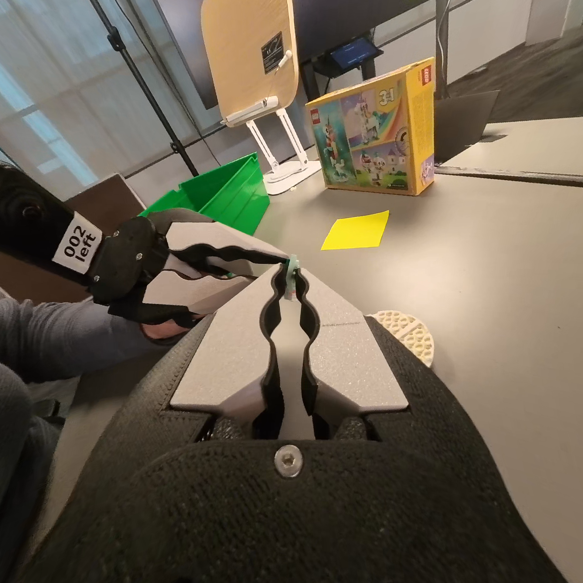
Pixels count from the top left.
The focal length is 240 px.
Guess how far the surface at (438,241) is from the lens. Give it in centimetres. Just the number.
26.2
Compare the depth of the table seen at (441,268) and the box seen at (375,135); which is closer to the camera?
table
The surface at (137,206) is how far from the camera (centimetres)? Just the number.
245.1
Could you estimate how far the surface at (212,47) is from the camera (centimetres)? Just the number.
58.8
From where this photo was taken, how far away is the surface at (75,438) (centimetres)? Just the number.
24.9
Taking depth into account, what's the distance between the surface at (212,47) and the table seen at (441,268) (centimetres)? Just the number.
74.4
